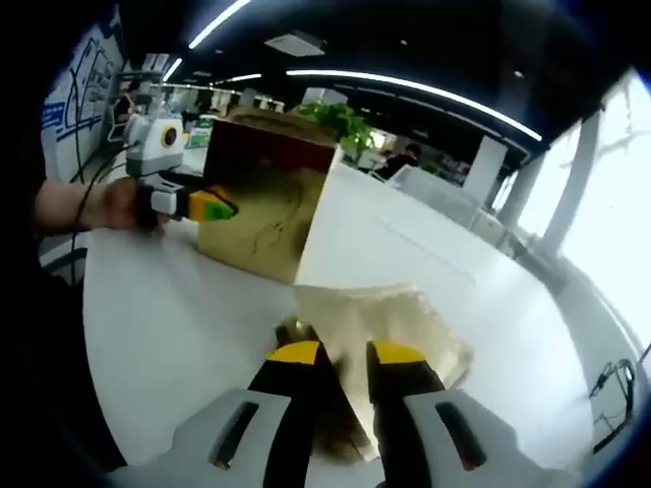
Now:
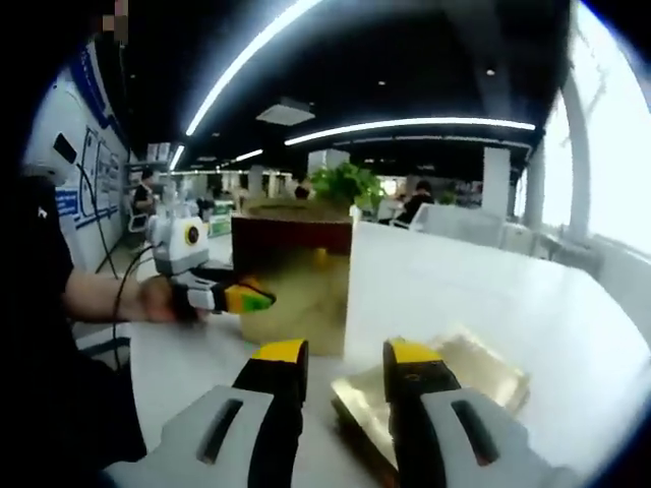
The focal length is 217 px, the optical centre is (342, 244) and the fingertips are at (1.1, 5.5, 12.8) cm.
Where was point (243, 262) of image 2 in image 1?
[214, 170]
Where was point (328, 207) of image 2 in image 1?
[315, 130]
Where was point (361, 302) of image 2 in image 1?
[323, 237]
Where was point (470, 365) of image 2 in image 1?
[417, 329]
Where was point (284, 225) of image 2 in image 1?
[266, 136]
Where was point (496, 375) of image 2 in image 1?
[441, 346]
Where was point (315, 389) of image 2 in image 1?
[259, 314]
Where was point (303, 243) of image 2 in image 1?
[280, 159]
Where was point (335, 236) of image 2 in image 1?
[315, 158]
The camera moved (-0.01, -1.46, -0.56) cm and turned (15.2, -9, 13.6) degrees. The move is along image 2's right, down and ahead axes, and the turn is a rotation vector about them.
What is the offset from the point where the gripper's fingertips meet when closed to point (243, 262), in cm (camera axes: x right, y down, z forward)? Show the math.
Same point in image 1: (214, 170)
Lens distortion: too large to triangulate
Depth ≈ 20.8 cm
Right of the camera ≈ -10.3 cm
Down from the camera ≈ 1.9 cm
Offset = (right, down, depth) - fingertips = (-10.3, 1.9, 20.8) - (1.1, 5.5, 12.8) = (-11.4, -3.6, 8.0) cm
Between the fingers? no
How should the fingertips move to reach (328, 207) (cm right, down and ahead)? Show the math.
Same point in image 1: (315, 130)
Lens distortion: small
With the camera's turn undone = (315, 130) rotated by (-15.2, 9, -13.6) degrees = (333, 201)
Shift in y = 201 - 207 = -6 px, too small to triangulate
Depth ≈ 20.0 cm
Right of the camera = (x - centre x) · depth / focal length = (328 - 342) · 20.0 / 217 = -1.3 cm
Down from the camera = (y - centre y) · depth / focal length = (207 - 244) · 20.0 / 217 = -3.4 cm
Offset = (right, down, depth) - fingertips = (-1.3, -3.4, 20.0) - (1.1, 5.5, 12.8) = (-2.4, -8.9, 7.2) cm
Between the fingers? no
